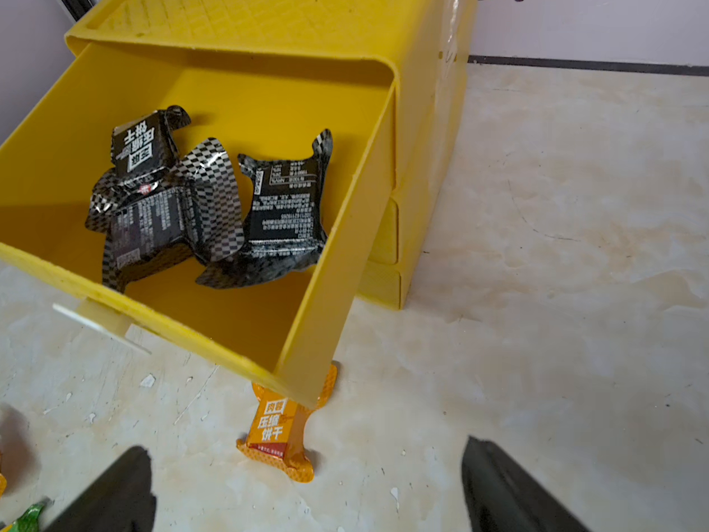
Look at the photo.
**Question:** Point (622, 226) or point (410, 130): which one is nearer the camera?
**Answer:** point (410, 130)

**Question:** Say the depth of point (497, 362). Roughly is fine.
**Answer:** 0.31 metres

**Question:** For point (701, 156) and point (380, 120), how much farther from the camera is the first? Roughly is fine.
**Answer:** 0.23 metres

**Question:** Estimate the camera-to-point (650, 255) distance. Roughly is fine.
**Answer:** 0.33 metres

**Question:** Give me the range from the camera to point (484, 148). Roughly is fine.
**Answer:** 0.40 metres

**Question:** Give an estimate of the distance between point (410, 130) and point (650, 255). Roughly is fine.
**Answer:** 0.26 metres

